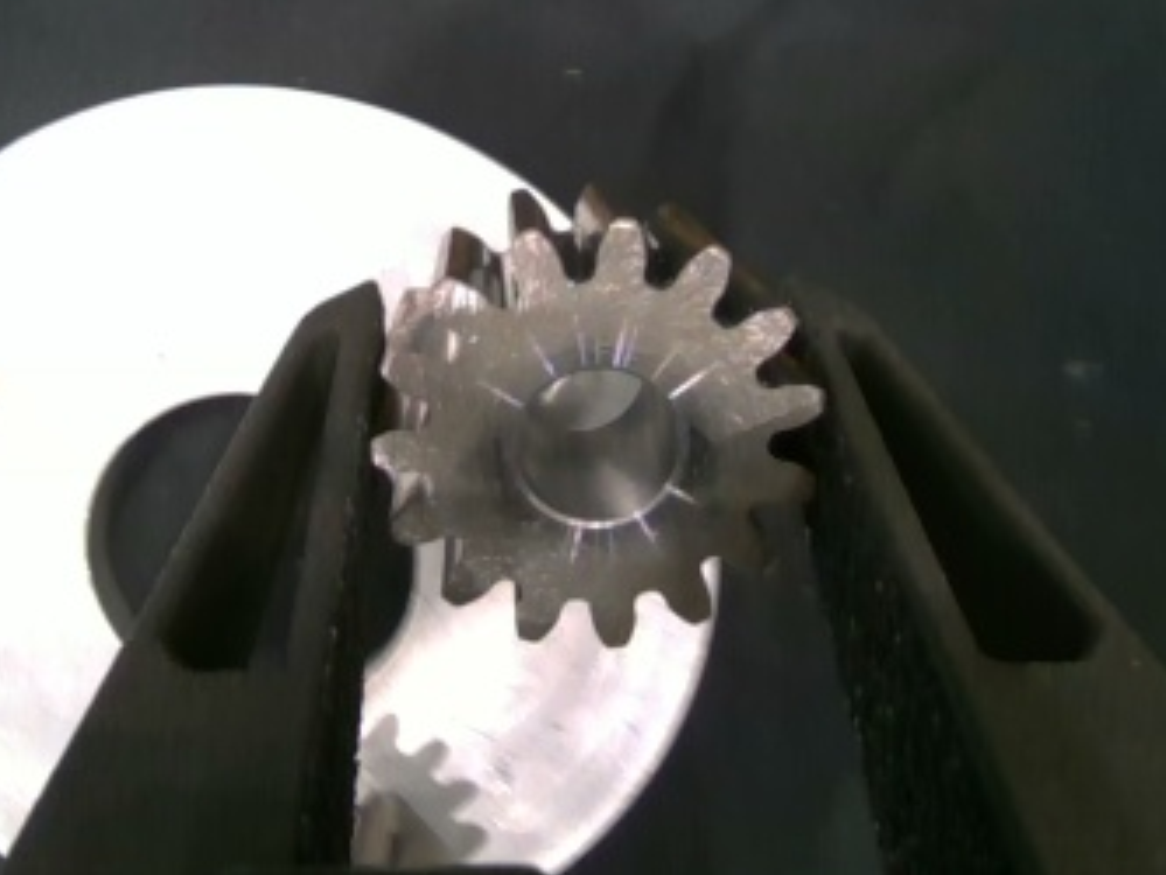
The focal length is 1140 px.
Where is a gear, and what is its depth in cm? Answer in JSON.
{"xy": [575, 460], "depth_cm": 10.4}
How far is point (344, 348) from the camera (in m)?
0.107
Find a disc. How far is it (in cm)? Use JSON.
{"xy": [99, 281], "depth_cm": 16.3}
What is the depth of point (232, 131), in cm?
15.7
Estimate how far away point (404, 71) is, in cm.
16.1
